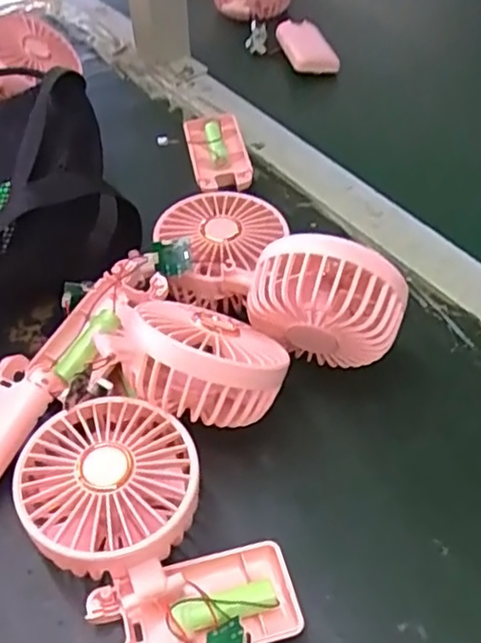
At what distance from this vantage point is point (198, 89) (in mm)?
581

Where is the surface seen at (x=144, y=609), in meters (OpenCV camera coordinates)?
(-0.046, 0.137, 0.303)

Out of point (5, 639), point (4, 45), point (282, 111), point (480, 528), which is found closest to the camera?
point (5, 639)

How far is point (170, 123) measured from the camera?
1.898ft

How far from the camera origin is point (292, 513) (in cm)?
34.0

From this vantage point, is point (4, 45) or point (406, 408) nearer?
point (406, 408)

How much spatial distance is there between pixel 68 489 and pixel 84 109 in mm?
244

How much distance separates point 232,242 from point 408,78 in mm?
306

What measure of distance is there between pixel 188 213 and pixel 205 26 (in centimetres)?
32.2

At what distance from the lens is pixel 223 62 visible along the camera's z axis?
63.3 centimetres

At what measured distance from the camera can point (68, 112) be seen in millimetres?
414

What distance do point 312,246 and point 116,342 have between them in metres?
0.11

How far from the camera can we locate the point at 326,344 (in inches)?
14.49

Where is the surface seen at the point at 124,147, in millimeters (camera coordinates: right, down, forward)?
(-105, -157, 592)

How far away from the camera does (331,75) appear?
0.61 m

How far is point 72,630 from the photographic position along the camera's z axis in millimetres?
298

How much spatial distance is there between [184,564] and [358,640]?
0.09 meters

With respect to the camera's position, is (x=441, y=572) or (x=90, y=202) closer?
(x=441, y=572)

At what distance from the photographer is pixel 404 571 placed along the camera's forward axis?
32.0 cm

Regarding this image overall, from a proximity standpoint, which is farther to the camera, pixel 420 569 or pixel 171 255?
pixel 171 255

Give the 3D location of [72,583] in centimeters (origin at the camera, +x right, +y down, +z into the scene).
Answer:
(-8.2, 12.7, 30.8)

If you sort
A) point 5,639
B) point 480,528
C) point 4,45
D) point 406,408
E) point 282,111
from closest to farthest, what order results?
point 5,639 < point 480,528 < point 406,408 < point 4,45 < point 282,111

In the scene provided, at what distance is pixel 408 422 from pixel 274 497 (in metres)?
0.09
